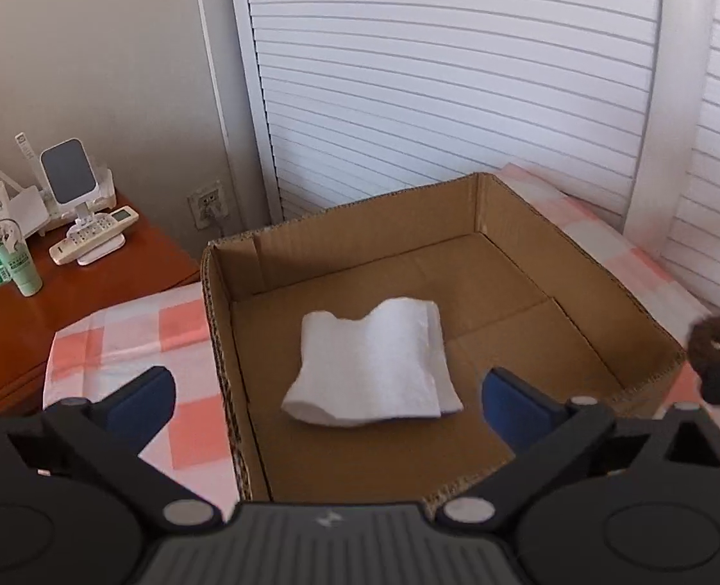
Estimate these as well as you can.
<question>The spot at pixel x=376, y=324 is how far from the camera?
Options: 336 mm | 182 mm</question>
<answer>336 mm</answer>
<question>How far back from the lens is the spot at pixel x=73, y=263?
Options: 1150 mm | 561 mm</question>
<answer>561 mm</answer>
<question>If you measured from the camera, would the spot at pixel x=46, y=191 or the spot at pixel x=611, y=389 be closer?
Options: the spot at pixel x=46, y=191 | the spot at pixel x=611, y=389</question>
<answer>the spot at pixel x=611, y=389</answer>
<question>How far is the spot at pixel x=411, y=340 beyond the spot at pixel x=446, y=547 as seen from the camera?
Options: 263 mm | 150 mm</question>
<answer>263 mm</answer>
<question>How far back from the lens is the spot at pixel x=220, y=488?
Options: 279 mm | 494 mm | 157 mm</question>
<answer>279 mm</answer>
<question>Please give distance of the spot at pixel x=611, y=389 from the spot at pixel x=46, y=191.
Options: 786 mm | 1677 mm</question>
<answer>786 mm</answer>
